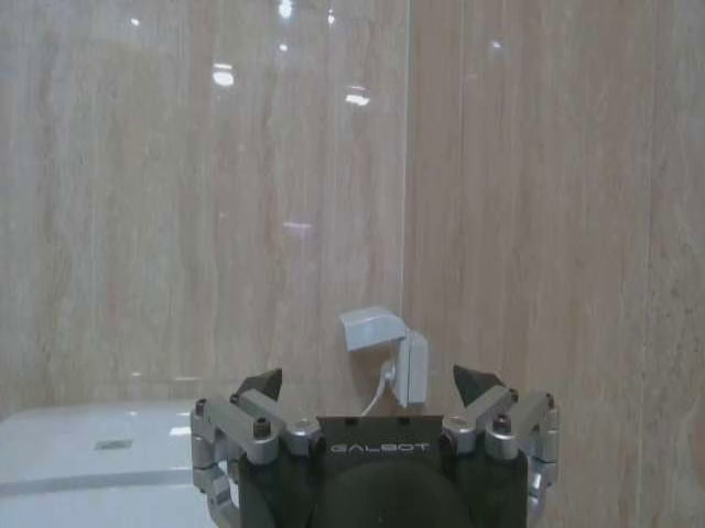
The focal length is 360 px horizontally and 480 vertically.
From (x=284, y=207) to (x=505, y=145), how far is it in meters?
0.439

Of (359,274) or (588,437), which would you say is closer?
(588,437)

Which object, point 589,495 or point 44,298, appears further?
point 44,298

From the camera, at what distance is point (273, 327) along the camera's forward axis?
71.0cm

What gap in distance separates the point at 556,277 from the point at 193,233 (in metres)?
0.620

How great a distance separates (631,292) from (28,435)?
684 mm

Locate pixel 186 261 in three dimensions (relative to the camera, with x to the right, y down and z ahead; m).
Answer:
(-0.326, -0.013, 0.686)

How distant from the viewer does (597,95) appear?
30.0 centimetres

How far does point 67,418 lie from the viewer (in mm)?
493

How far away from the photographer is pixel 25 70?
2.144 ft

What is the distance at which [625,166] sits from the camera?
273 millimetres

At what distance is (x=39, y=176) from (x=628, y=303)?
2.909ft

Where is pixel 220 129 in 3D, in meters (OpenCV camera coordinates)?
(-0.268, -0.211, 0.708)

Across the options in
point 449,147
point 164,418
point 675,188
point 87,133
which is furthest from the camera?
point 87,133

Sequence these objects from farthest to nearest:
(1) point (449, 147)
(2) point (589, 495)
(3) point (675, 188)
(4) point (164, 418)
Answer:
1. (1) point (449, 147)
2. (4) point (164, 418)
3. (2) point (589, 495)
4. (3) point (675, 188)

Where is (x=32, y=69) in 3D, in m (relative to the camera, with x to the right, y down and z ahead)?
(-0.598, -0.279, 0.655)

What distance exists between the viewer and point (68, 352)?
64.3 cm

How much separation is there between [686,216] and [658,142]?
46mm

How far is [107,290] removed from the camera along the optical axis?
25.95 inches

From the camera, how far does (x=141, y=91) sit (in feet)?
2.248

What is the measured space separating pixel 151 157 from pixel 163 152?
0.023 m

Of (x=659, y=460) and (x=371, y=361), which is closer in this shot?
(x=659, y=460)

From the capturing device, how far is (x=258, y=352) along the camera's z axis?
0.703 meters
